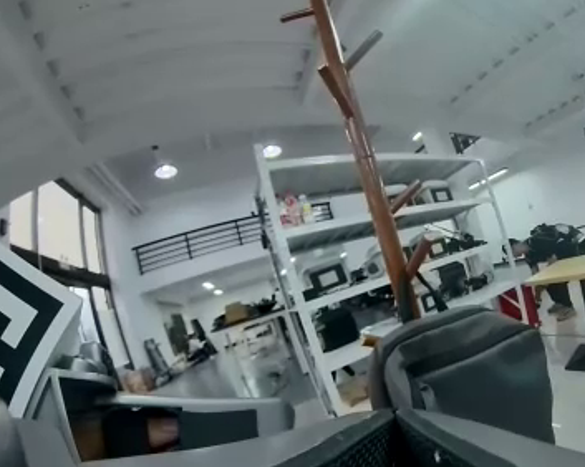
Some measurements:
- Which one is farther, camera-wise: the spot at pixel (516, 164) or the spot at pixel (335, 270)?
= spot at pixel (516, 164)
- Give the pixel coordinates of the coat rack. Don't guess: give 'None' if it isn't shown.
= (358, 148)
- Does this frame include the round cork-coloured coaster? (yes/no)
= no
